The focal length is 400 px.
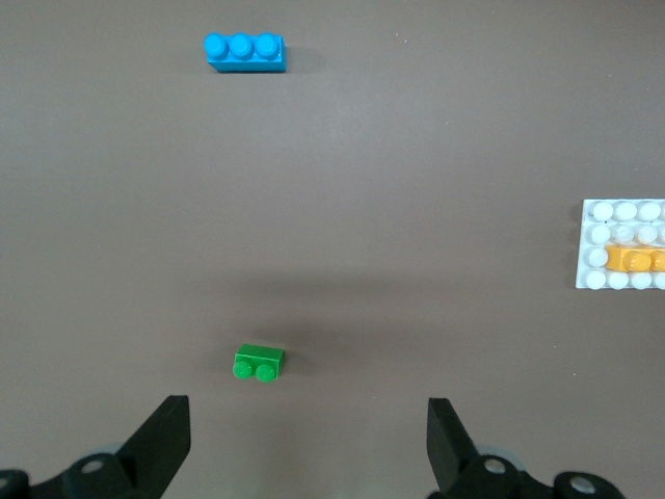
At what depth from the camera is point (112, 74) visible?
536 millimetres

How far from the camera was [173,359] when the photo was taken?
23.82 inches

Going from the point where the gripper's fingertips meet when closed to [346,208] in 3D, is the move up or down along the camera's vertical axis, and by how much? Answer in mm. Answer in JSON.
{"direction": "up", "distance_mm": 126}

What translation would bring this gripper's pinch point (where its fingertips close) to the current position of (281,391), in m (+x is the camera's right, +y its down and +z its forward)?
(-0.073, 0.146, 0.447)

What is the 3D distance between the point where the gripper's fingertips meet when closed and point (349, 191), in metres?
0.42

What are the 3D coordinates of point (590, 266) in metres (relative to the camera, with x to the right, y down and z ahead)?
(0.362, 0.018, 0.568)

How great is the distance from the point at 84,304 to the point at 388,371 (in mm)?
462

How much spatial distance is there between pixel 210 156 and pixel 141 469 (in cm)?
49.4

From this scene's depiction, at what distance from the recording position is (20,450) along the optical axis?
0.64 m

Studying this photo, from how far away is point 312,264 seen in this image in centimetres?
57.6

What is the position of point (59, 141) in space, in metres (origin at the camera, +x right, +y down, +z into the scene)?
(-0.382, -0.155, 0.552)

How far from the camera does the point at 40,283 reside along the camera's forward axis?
1.929ft

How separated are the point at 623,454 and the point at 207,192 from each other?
74.2cm

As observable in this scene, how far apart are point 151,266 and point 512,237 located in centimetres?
51.8

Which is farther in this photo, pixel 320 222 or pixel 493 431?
pixel 493 431

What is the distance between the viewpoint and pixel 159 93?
1.770ft

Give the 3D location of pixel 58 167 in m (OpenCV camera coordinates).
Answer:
(-0.388, -0.121, 0.559)

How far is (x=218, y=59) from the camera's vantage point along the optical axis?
1.627 feet

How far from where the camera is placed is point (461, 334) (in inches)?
23.23

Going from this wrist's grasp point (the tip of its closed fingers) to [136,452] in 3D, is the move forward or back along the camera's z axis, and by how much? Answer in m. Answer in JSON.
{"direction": "back", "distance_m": 0.050}

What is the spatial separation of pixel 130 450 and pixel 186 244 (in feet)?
1.60

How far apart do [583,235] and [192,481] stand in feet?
2.31

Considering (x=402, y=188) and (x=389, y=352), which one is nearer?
(x=402, y=188)

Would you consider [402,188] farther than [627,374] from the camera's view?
No

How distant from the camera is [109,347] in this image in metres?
0.60
